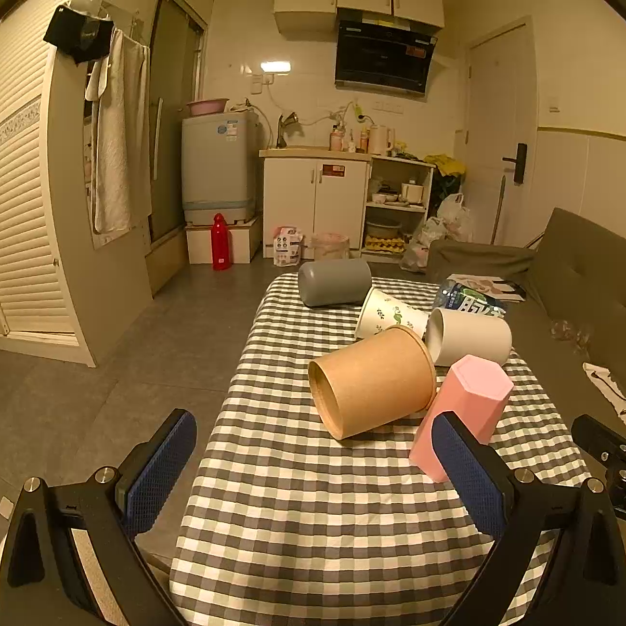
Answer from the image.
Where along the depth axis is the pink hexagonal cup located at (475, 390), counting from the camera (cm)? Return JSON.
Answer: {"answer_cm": 17.5}
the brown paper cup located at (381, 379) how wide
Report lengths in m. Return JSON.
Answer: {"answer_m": 0.071}
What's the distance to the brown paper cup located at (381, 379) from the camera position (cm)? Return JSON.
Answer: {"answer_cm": 22.0}
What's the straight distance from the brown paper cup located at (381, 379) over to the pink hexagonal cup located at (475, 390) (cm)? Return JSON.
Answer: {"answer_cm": 7.2}
